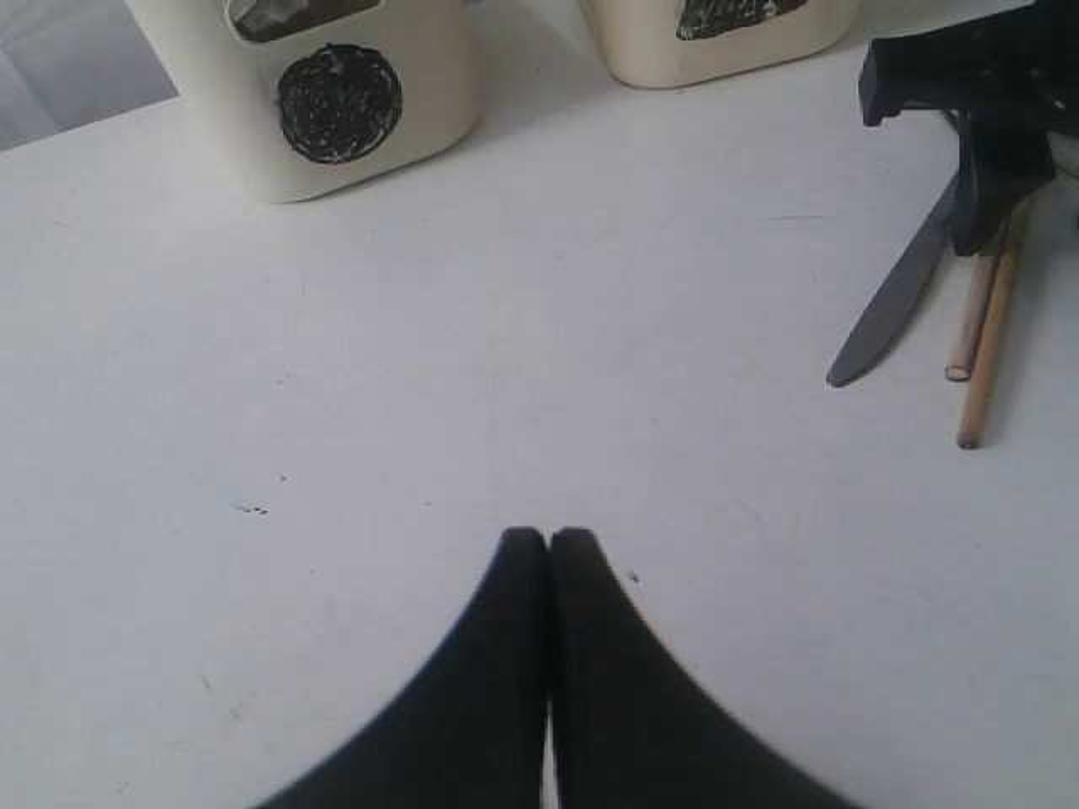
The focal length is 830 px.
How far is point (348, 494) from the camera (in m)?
0.316
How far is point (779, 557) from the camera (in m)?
0.263
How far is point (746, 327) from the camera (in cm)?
34.2
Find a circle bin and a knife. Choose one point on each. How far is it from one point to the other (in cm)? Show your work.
Circle bin: pixel (338, 85), depth ≈ 44.0 cm
Knife: pixel (894, 295), depth ≈ 33.7 cm
Gap across the image ≈ 27.7 cm
Depth gap = 44.0 - 33.7 = 10.3 cm
Distance = √(gap across the image² + depth gap²) = √(27.7² + 10.3²) = 29.6 cm
